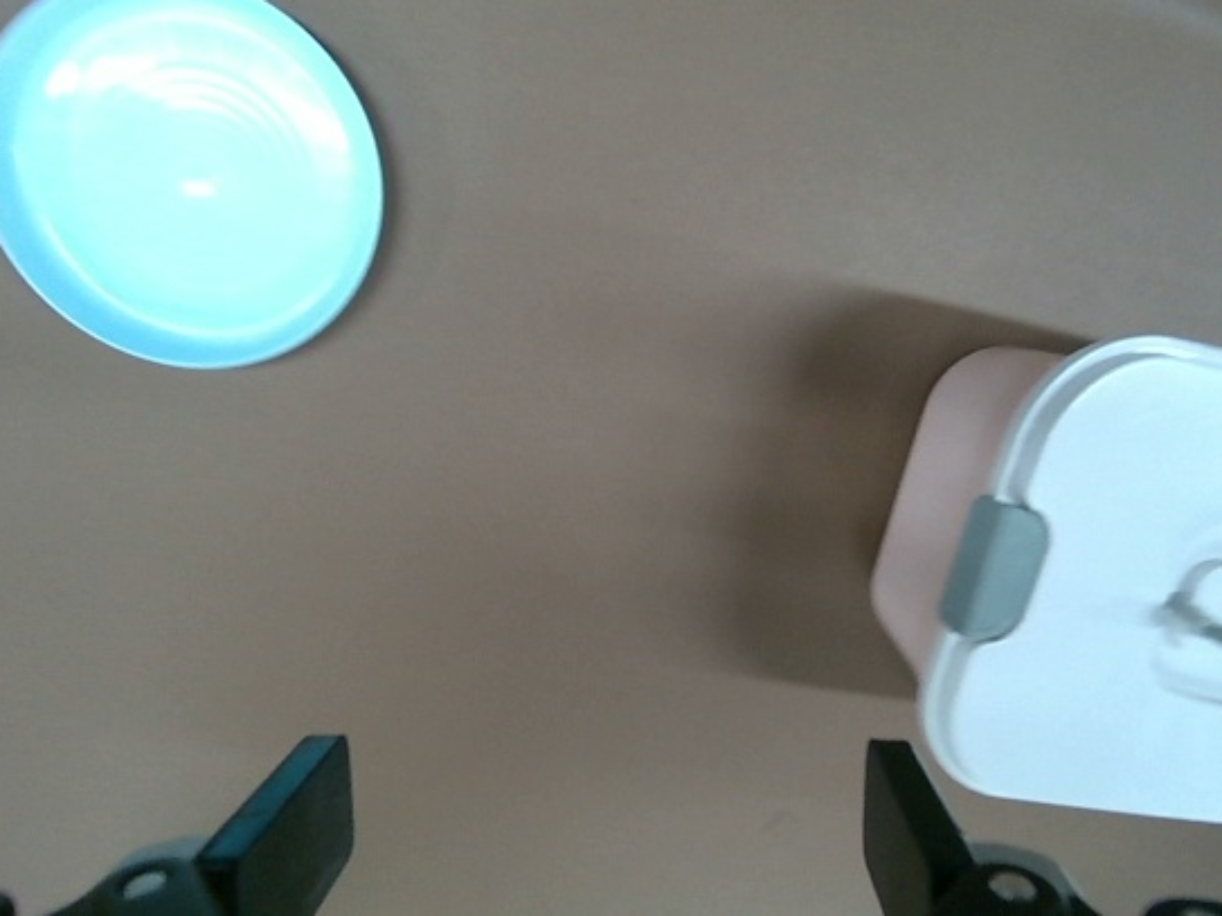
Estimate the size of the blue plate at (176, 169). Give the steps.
Real span ≈ 18.7 cm
Edge pixels: (54, 309), (299, 24)
Span in the image = √((299 − 54)² + (309 − 24)²) = 376 px
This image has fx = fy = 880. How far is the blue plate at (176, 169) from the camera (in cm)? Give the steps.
Distance from the camera = focal length × real span / span in the image = 880 × 18.7 / 376 = 43.8 cm
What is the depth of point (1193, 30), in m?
0.497
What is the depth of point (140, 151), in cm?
42.8
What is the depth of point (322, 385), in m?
0.479
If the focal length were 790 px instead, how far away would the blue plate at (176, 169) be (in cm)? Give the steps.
Distance from the camera = focal length × real span / span in the image = 790 × 18.7 / 376 = 39.3 cm
